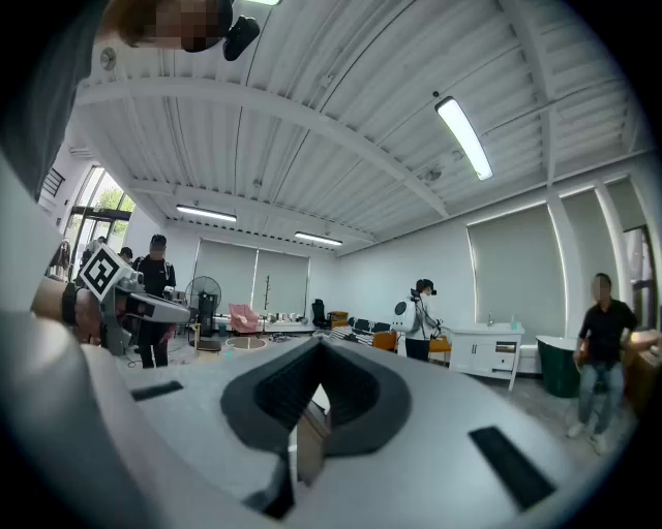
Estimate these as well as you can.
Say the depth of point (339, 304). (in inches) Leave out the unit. 205.3
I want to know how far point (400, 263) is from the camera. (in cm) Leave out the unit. 345.0
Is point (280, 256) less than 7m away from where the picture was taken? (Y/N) Y.
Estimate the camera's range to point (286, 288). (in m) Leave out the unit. 4.808
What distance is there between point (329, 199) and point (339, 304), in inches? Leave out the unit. 144.1
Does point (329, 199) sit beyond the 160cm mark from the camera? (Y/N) Y.
